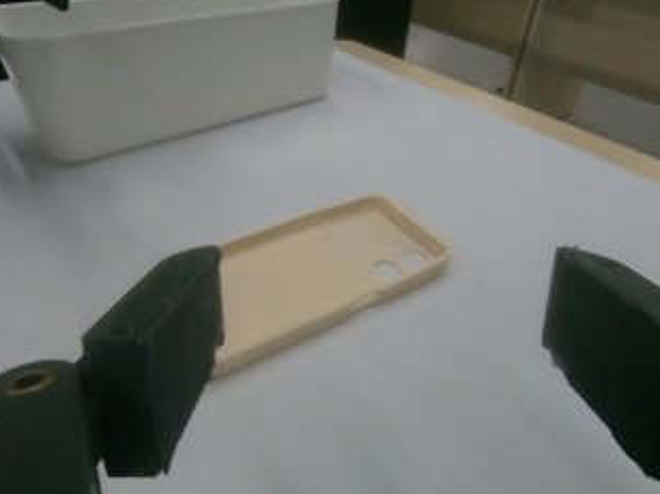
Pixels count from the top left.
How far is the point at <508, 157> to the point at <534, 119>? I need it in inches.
6.1
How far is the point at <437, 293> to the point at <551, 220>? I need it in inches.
4.8
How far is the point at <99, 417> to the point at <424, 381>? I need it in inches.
7.0
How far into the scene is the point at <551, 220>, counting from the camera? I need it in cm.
32.9
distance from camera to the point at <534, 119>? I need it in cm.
51.7
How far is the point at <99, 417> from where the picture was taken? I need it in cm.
6.7
